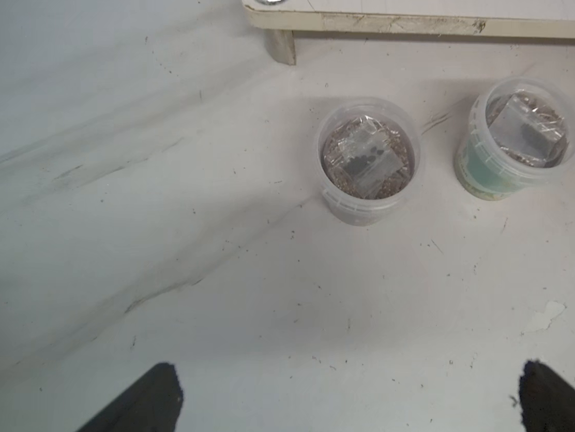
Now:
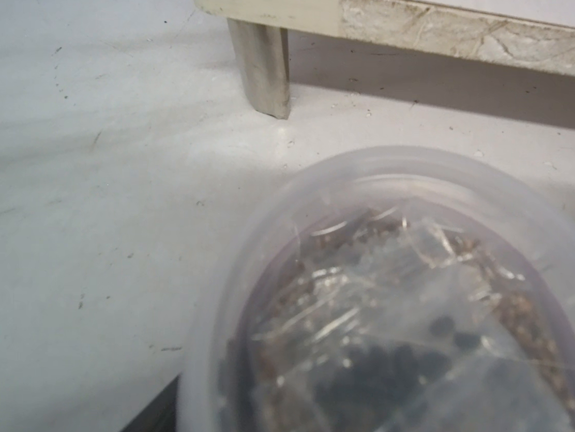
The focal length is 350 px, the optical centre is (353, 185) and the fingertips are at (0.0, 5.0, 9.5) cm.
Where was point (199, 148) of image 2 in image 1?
[255, 91]
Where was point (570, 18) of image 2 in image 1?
[430, 7]
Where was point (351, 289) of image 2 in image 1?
[348, 143]
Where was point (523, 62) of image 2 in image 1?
[411, 31]
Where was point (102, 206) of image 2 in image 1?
[222, 130]
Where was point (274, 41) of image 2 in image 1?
[286, 30]
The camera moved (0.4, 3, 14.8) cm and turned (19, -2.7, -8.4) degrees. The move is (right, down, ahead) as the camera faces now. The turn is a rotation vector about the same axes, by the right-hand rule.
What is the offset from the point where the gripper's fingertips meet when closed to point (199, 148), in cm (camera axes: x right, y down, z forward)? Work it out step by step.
Same point in image 1: (255, 91)
Lens distortion: small
Without the rotation = (255, 91) rotated by (-19, 2.7, 8.4) degrees = (282, 198)
Disparity in x = 282 − 199 = 83 px
Pixels from centre = 282 − 353 = -71 px
Depth = (focal length × move right − pixels from centre × move ahead) ÷ disparity = (350 × 0.4 − (-71) × 14.8) ÷ 83 = (140 − (-1050.8)) ÷ 83 = 1190.8 ÷ 83 = 14.3 cm
Right of the camera = (x − centre x) × depth ÷ focal length = (199 − 353) × 14.3 ÷ 350 = -6.3 cm
Down from the camera = (y − centre y) × depth ÷ focal length = (148 − 185) × 14.3 ÷ 350 = -1.5 cm
Offset = (right, down, depth) − fingertips = (-6.3, -1.5, 14.3) − (0.0, 5.0, 9.5) = (-6.3, -6.5, 4.8) cm
Would the fingertips close on that exact spot? no
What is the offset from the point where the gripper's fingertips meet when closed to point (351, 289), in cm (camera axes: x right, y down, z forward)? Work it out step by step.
Same point in image 1: (348, 143)
Lens distortion: small, but non-square pixels can throw off triangulation
Depth by eye ≈ 6.1 cm
Right of the camera = (x − centre x) × depth ÷ focal length = (351 − 353) × 6.1 ÷ 350 = 0.0 cm
Down from the camera = (y − centre y) × depth ÷ focal length = (289 − 185) × 6.1 ÷ 350 = 1.8 cm
Offset = (right, down, depth) − fingertips = (0.0, 1.8, 6.1) − (0.0, 5.0, 9.5) = (0.0, -3.2, -3.4) cm
Would the fingertips close on that exact spot? no
